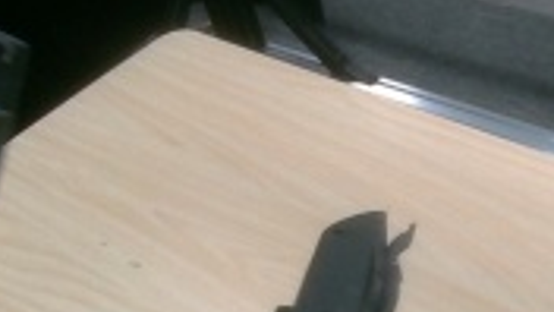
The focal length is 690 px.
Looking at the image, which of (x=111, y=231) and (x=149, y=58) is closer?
(x=111, y=231)

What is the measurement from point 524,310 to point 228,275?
176 mm

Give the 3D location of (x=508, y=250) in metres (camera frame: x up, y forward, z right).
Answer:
(-0.054, 0.378, 0.133)

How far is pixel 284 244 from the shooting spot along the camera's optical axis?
0.426 metres

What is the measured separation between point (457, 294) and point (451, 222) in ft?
0.180

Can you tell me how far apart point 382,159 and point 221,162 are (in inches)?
4.50

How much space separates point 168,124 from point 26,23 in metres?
0.845

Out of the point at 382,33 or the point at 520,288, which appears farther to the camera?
the point at 382,33

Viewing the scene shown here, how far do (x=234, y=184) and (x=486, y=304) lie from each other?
195mm

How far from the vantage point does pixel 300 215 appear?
0.441 m

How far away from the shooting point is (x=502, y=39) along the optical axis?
5.143ft

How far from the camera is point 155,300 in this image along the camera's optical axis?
1.380ft

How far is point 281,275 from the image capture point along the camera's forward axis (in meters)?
0.408

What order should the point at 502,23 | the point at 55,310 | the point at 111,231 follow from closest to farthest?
the point at 55,310 < the point at 111,231 < the point at 502,23

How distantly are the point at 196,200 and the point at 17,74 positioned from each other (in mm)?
272

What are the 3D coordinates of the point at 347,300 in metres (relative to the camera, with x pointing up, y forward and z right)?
(-0.017, 0.077, 0.008)

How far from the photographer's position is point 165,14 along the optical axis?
1544 millimetres

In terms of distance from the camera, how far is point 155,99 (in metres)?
0.574

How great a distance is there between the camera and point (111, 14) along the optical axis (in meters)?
1.424

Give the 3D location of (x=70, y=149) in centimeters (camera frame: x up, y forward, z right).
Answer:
(0.3, 55.1, -14.8)

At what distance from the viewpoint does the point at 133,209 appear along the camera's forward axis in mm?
485

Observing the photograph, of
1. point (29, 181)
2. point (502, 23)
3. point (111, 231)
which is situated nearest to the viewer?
point (111, 231)

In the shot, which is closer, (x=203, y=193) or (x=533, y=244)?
(x=533, y=244)
